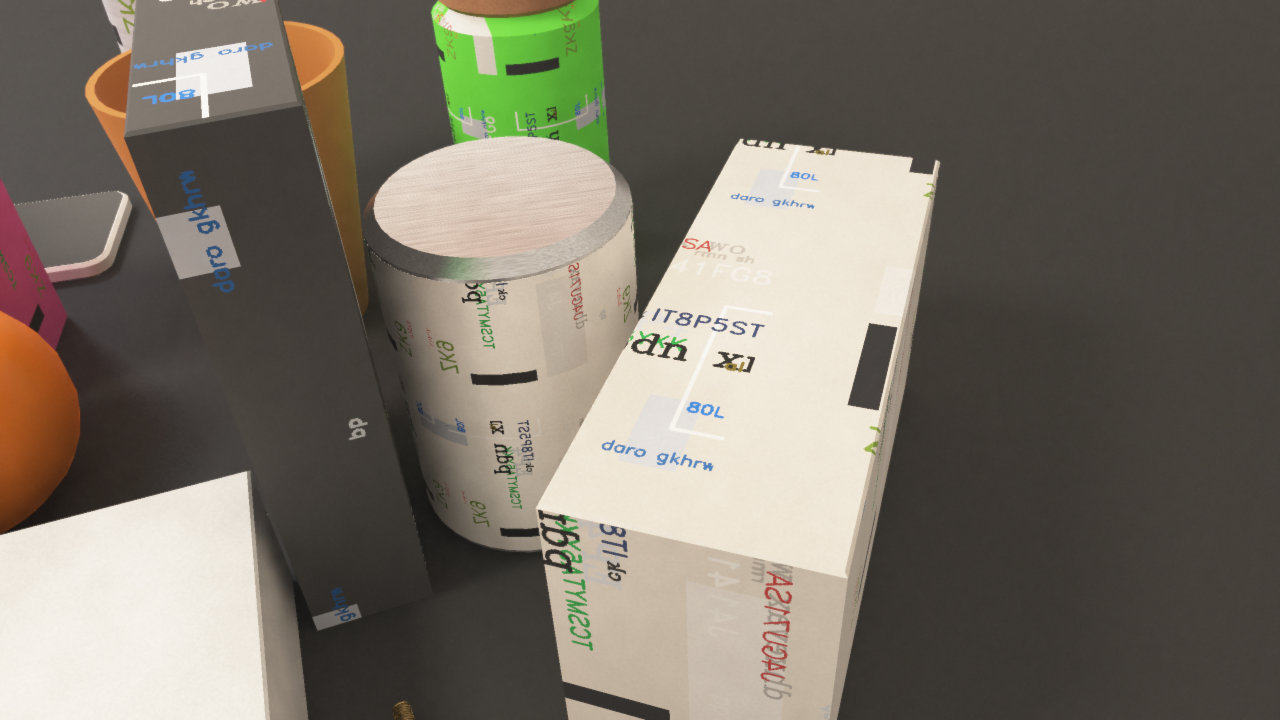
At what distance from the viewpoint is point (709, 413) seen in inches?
9.06

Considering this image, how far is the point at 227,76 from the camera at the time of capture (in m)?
0.22

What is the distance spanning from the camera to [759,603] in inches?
8.12

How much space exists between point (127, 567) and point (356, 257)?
17.5 centimetres

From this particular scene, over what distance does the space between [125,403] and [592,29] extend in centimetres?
22.6

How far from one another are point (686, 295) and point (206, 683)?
14.7cm

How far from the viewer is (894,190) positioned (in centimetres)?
30.4

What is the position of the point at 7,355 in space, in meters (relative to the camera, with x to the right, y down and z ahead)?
(-0.193, -0.001, 0.311)

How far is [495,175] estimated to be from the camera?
0.29 m

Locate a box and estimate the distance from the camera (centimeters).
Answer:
(743, 448), 22.1 centimeters

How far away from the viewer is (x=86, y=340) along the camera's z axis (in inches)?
16.56

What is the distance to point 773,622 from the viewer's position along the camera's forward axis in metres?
0.21

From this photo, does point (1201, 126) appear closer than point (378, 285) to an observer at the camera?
No

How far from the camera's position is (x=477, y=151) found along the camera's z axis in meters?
0.30

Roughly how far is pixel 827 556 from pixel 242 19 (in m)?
0.19

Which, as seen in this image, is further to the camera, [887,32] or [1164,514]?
[887,32]

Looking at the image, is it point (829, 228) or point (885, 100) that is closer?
point (829, 228)

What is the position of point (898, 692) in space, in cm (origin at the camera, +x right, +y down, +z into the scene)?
(7.0, 9.0, 27.7)
